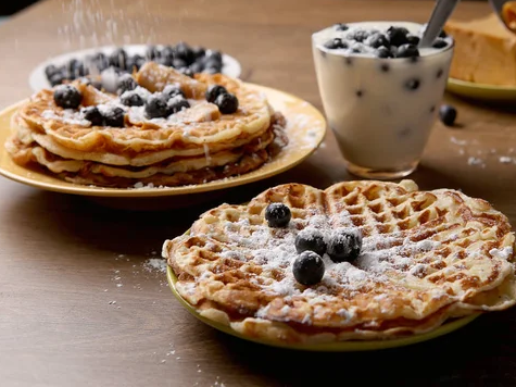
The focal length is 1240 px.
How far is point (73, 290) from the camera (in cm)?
72.3
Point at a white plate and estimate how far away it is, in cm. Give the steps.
Position in the image: (129, 49)
Endpoints: (34, 69), (234, 58)
Size in the image = √((234 − 34)² + (69 − 58)²) = 200 px
Actual size ≈ 17.0 cm
Distance from the camera = focal length × actual size / size in the image = 1240 × 17.0 / 200 = 105.4 cm
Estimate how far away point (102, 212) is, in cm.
81.6
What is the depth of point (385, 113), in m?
0.851
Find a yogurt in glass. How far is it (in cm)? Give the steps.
Position in the image: (380, 92)
Endpoints: (373, 22), (389, 178)
Size in the image = √((389 − 373)² + (178 − 22)²) = 157 px
Actual size ≈ 10.8 cm
Distance from the camera = focal length × actual size / size in the image = 1240 × 10.8 / 157 = 85.3 cm
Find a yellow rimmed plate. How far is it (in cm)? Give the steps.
Position in the image: (326, 346)
Endpoints: (178, 300), (469, 322)
Size in the image = √((469 − 178)² + (322 − 300)²) = 292 px
Actual size ≈ 14.8 cm
Distance from the camera = focal length × actual size / size in the image = 1240 × 14.8 / 292 = 62.8 cm
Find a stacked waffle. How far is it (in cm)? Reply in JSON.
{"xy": [359, 288], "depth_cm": 65.8}
